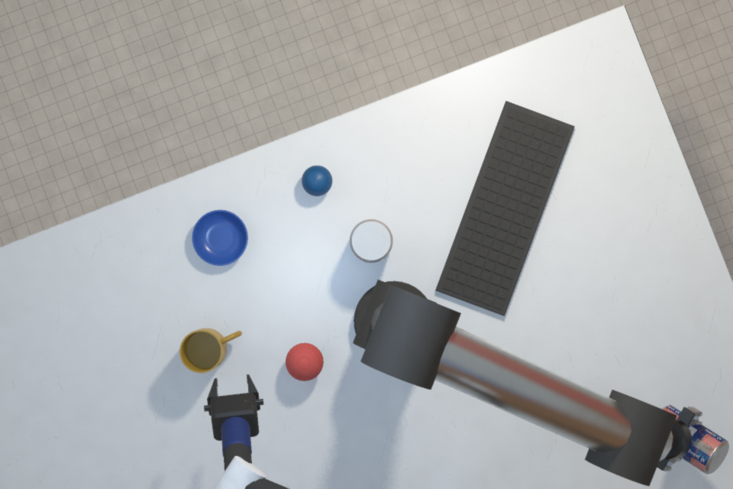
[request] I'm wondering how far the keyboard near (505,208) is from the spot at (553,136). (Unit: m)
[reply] The direct distance between the spot at (553,136) and the keyboard near (505,208) works out to 0.15 meters.
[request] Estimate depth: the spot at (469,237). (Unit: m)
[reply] Looking through the camera, the spot at (469,237) is about 2.58 meters away.
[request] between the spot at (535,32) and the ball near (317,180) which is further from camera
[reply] Between the spot at (535,32) and the ball near (317,180), the one lying at greater depth is the spot at (535,32).
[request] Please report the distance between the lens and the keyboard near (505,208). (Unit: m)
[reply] The depth of the keyboard near (505,208) is 2.59 meters.
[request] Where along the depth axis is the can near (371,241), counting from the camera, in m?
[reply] Relative to the camera, the can near (371,241) sits at a depth of 2.49 meters.
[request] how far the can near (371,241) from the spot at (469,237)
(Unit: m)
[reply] The segment joining the can near (371,241) and the spot at (469,237) has a length of 0.20 meters.
